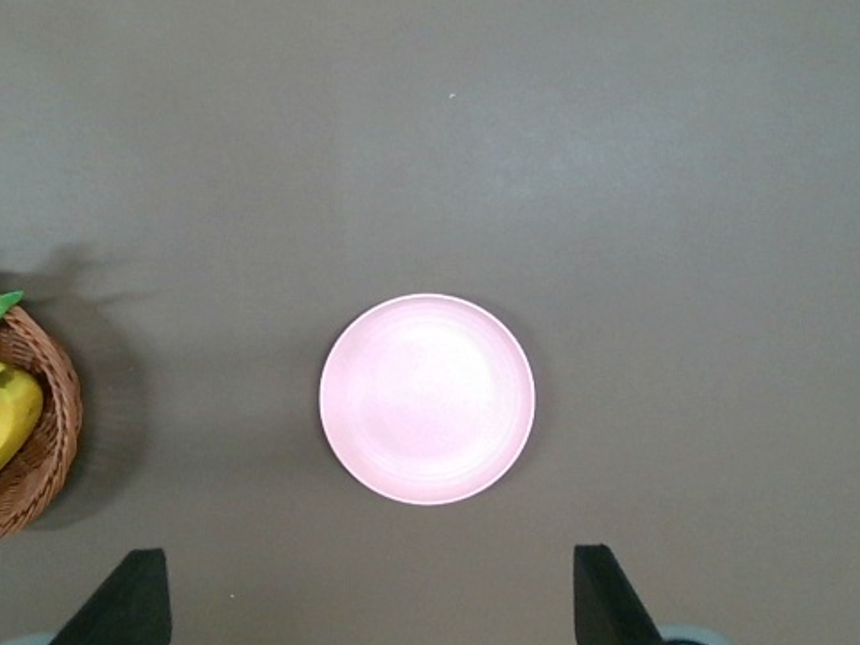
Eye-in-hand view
Width-wise, the pink plate comes in at 19.5cm.
The wicker basket sits 63.5cm from the camera.
From where the picture was taken, the banana is about 60.5cm away.
The z-distance from the camera to the pink plate is 64.3cm.
